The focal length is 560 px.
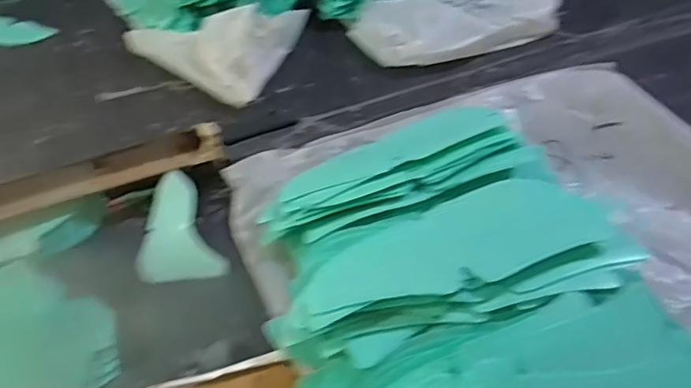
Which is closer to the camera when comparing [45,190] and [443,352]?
[443,352]

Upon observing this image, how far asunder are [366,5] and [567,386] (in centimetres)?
61.4

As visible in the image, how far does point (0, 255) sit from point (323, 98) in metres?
0.40

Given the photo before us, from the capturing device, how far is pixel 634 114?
57.1 cm

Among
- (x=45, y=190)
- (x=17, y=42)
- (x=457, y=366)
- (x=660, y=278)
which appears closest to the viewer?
(x=457, y=366)

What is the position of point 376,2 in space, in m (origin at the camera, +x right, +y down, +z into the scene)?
(0.045, -0.276, 0.801)

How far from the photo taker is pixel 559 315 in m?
0.40

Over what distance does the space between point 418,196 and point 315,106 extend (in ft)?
0.78

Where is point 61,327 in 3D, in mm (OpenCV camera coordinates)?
(-244, 115, 478)

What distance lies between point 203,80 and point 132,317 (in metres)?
0.34

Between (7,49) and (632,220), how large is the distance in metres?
0.89

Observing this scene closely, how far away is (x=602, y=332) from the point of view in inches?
15.28

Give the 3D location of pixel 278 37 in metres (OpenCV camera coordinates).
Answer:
(-0.091, -0.214, 0.759)

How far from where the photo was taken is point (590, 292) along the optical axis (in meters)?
0.41

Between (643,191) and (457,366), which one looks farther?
(643,191)

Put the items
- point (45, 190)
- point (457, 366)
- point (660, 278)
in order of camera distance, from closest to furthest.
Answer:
point (457, 366) → point (660, 278) → point (45, 190)

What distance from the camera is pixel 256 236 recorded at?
53.6cm

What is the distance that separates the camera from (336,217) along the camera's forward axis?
1.696 feet

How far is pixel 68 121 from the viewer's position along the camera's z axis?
0.71 metres

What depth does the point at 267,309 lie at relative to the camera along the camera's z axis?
48.9cm

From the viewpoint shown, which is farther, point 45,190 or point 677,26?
point 677,26

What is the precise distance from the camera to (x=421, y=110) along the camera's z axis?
63.1cm

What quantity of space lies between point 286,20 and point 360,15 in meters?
0.11
